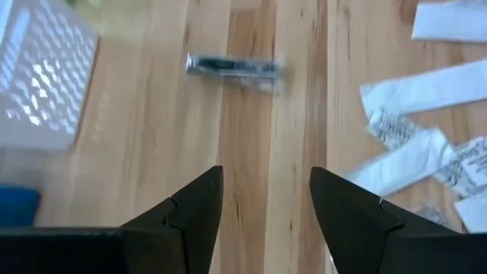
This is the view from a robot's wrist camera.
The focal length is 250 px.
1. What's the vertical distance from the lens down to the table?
Around 0.196 m
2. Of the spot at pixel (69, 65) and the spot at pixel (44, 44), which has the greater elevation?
The spot at pixel (44, 44)
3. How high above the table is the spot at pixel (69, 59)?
Around 0.032 m
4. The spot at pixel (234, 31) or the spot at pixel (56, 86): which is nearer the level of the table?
The spot at pixel (234, 31)
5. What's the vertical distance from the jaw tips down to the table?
Around 0.085 m
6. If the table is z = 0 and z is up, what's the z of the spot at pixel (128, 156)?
Around 0.000 m
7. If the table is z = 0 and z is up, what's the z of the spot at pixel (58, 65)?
Around 0.041 m
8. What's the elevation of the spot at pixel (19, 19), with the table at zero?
Around 0.077 m
